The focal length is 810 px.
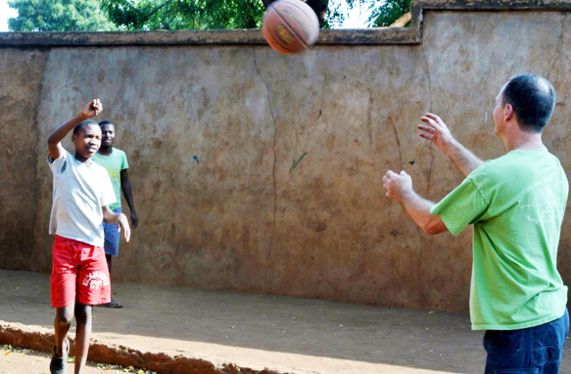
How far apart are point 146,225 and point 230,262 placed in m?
1.08

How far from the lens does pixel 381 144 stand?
7.91 m

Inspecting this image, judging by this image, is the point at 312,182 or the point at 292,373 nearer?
the point at 292,373

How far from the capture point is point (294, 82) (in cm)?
826

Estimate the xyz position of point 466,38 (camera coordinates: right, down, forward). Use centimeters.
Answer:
(167, -137, 759)

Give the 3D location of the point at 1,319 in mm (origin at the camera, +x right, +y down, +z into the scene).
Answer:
(-2359, 1103, 6661)

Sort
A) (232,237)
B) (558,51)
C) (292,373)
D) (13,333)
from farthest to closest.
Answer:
(232,237) > (558,51) > (13,333) > (292,373)

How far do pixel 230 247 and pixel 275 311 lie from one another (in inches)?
48.3

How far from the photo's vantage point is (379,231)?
26.1ft

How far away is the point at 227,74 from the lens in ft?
28.1

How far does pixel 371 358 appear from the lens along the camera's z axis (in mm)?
5825

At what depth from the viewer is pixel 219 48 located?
8581mm

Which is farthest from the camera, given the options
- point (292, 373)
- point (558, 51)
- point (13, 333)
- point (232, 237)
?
point (232, 237)

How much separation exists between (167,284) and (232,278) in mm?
794

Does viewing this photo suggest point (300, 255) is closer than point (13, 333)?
No

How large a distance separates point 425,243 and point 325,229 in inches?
39.6

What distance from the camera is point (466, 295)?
25.1 ft

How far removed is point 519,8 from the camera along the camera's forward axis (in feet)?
24.2

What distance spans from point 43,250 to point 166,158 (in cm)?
199

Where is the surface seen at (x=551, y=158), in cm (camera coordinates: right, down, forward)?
(100, -11, 311)

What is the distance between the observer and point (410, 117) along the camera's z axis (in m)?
7.81

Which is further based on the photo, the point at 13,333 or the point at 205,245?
the point at 205,245

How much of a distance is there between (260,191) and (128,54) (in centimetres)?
219
